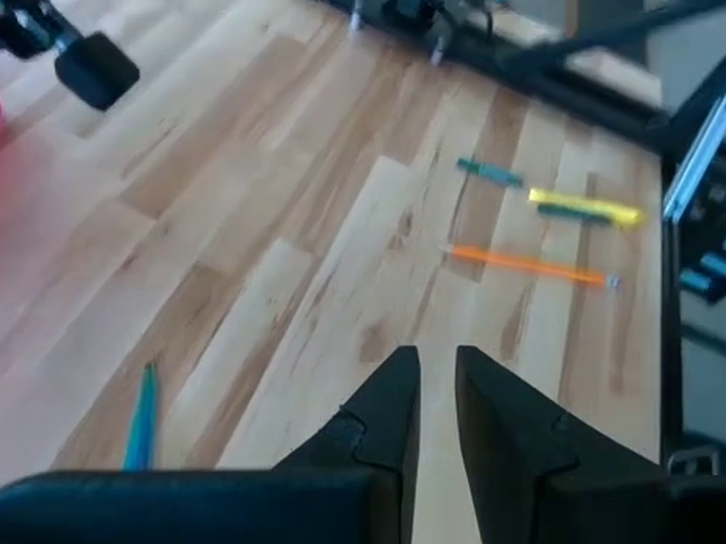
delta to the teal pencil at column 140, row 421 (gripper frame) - 7 in to the left, 5 in down and 7 in forward
